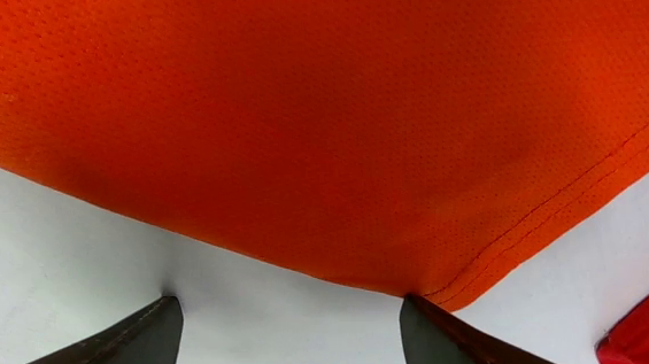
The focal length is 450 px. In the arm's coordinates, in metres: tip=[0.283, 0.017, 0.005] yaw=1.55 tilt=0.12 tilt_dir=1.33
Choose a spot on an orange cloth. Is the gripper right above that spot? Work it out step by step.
Orange cloth: at (389, 129)
Where the gripper would land: (287, 296)
Error right in the image ≈ 0.024 m
Error up in the image ≈ 0.066 m
Image right, in the arm's axes = (cos(yaw), sin(yaw)) = (cos(1.55), sin(1.55)) = (0.021, 1.000)
Image up, in the arm's axes = (-sin(yaw), cos(yaw)) = (-1.000, 0.021)
Move = error right * image right + error up * image up = 0.024 * (0.021, 1.000) + 0.066 * (-1.000, 0.021) = (-0.065, 0.025) m
Target = tip + move = (0.283, 0.017) + (-0.065, 0.025) = (0.218, 0.042) m
Distance to move = sqrt((-0.065)^2 + 0.025^2) = 0.070 m
Lined up (within 0.02 m)? 0.070 >= 0.02, so no
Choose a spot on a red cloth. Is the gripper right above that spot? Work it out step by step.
Red cloth: at (630, 349)
Where the gripper would land: (287, 296)
Error right in the image ≈ 0.147 m
Error up in the image ≈ -0.057 m
Image right, in the arm's axes = (cos(yaw), sin(yaw)) = (cos(1.55), sin(1.55)) = (0.021, 1.000)
Image up, in the arm's axes = (-sin(yaw), cos(yaw)) = (-1.000, 0.021)
Move = error right * image right + error up * image up = 0.147 * (0.021, 1.000) + (-0.057) * (-1.000, 0.021) = (0.060, 0.146) m
Target = tip + move = (0.283, 0.017) + (0.060, 0.146) = (0.343, 0.163) m
Distance to move = sqrt(0.060^2 + 0.146^2) = 0.158 m
Lined up (within 0.02 m)? 0.158 >= 0.02, so no
